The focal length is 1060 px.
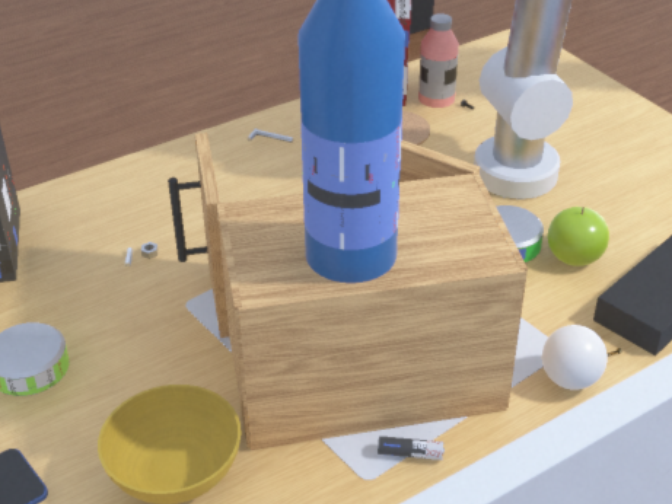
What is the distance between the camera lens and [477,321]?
3.348 feet

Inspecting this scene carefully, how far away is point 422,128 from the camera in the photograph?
60.27 inches

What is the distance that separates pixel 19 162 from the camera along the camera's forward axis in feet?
9.083

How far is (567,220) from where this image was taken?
1262mm

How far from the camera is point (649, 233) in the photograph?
4.411 ft

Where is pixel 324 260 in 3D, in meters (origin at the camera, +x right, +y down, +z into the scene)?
(-0.011, 0.007, 0.973)

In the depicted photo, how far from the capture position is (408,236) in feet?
3.390

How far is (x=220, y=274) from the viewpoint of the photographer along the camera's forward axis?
1.139 metres

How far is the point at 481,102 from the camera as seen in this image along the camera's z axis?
1594mm

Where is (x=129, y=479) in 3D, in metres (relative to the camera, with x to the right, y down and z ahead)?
(-0.200, 0.221, 1.033)

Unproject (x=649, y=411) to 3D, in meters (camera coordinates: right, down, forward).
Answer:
(0.145, 0.074, 0.485)

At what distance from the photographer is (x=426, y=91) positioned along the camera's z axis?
5.157 ft
